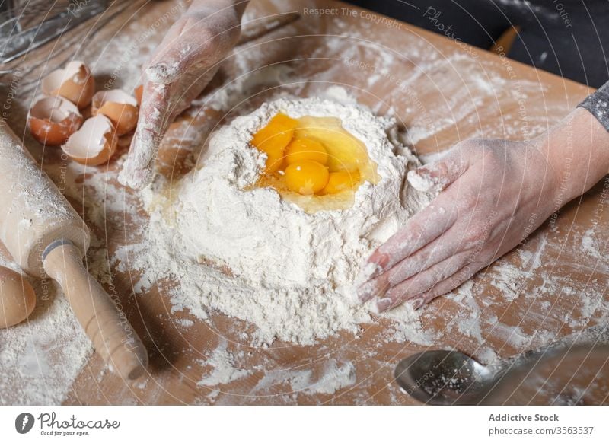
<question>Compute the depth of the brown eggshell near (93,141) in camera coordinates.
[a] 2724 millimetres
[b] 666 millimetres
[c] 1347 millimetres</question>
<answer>b</answer>
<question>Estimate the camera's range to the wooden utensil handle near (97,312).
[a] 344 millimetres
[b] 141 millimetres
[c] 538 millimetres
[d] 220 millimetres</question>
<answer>c</answer>
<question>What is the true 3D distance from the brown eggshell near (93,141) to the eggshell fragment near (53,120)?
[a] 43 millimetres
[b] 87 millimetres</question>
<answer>a</answer>
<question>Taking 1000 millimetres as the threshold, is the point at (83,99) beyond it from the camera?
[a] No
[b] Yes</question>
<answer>a</answer>
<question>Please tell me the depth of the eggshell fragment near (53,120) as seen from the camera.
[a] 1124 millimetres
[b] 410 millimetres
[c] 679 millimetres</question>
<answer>c</answer>
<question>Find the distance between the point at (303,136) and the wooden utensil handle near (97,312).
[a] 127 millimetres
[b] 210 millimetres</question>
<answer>b</answer>
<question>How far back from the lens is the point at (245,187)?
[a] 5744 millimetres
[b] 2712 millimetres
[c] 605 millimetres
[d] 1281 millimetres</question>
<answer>c</answer>
